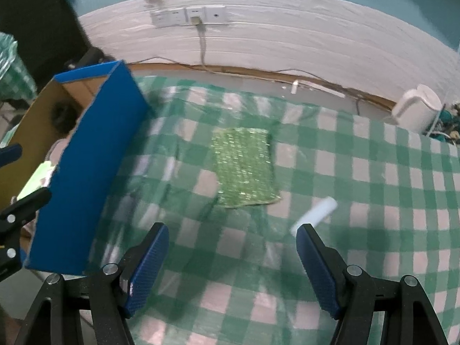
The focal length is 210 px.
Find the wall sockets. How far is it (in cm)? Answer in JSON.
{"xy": [189, 17], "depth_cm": 67.4}
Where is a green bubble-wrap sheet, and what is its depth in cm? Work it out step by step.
Pixel: (244, 166)
Edge pixels: (238, 127), (249, 206)
Apparent size = sqrt((249 - 238)^2 + (206 - 127)^2) = 80 px
Physical size ≈ 10.8 cm
Depth = focal length * physical size / apparent size = 210 * 10.8 / 80 = 28.4 cm
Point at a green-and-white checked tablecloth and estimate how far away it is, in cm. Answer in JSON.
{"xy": [397, 190], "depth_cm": 25.5}
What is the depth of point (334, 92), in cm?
79.2
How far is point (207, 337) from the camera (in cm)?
19.1
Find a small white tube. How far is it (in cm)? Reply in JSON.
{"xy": [314, 213], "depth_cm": 25.7}
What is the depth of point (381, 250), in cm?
22.7
